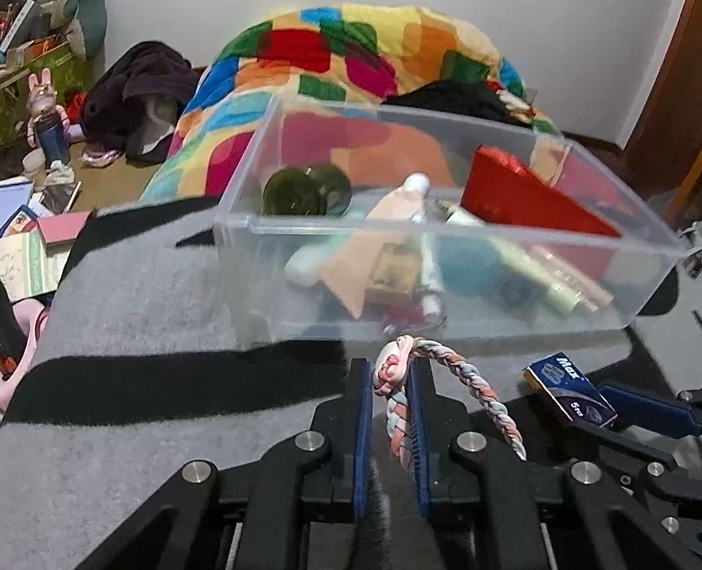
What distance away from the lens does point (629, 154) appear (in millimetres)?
1829

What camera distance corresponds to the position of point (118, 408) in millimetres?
141

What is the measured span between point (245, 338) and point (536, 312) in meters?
0.15

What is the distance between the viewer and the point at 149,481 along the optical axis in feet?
0.40

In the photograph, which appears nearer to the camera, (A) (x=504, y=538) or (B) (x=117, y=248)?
(A) (x=504, y=538)

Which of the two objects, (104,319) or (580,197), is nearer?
(104,319)

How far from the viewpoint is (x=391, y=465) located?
140 mm

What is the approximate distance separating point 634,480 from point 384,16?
95.1cm

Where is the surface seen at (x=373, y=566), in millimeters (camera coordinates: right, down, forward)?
(5, 104, 108)

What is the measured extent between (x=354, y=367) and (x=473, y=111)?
0.71 meters

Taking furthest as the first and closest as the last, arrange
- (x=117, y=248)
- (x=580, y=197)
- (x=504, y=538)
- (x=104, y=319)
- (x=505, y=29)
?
(x=505, y=29), (x=580, y=197), (x=117, y=248), (x=104, y=319), (x=504, y=538)

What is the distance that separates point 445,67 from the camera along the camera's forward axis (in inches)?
30.17

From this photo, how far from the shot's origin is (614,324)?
19.9 centimetres

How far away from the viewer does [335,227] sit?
0.13 meters

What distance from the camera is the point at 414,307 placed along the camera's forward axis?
6.74 inches

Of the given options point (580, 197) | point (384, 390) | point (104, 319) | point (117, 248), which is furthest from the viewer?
point (580, 197)

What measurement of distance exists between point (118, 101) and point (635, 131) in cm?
268.5

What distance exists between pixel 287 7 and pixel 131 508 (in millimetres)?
1752

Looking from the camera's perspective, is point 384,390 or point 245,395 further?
point 245,395

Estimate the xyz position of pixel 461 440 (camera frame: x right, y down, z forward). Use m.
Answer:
(0.025, 0.036, 0.077)

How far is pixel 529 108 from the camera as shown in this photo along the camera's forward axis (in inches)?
30.51

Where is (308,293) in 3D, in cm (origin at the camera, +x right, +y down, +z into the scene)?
(-1.8, 0.4, 15.9)

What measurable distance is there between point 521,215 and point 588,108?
7.486 feet
